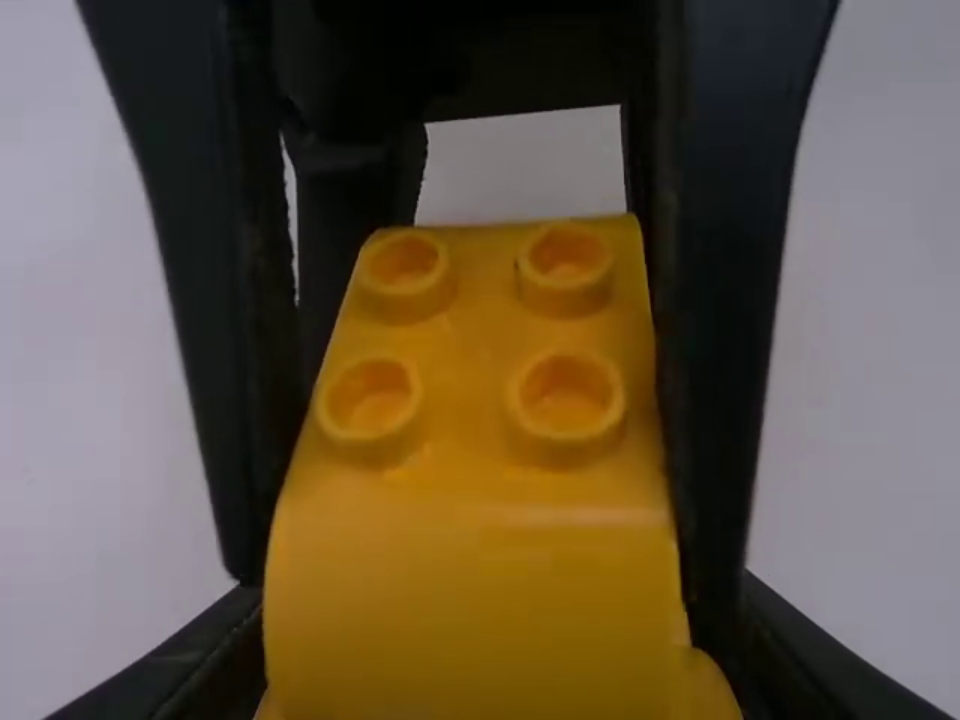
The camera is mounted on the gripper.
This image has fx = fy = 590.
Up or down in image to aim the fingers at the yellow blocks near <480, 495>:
Up.
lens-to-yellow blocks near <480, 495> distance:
5 centimeters.
